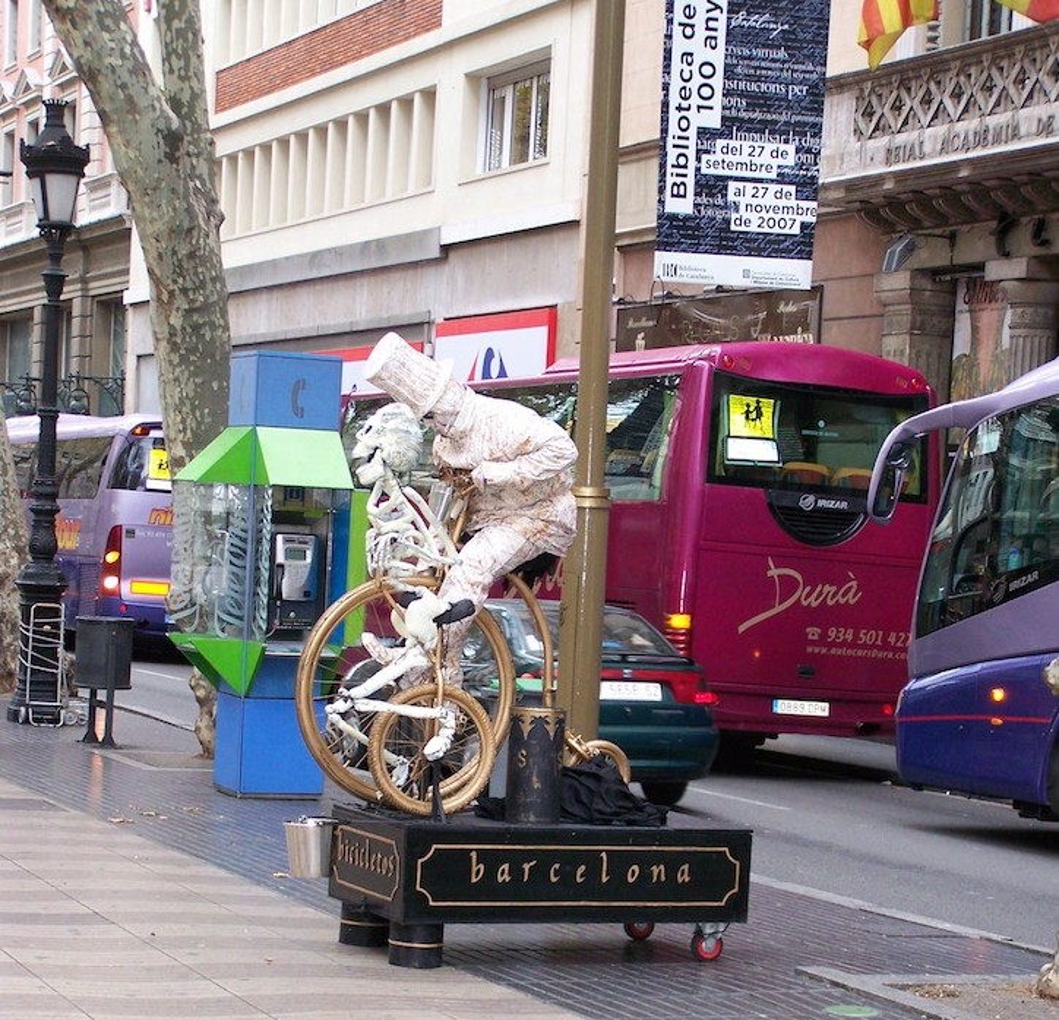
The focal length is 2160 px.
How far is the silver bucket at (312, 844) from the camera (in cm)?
851.6
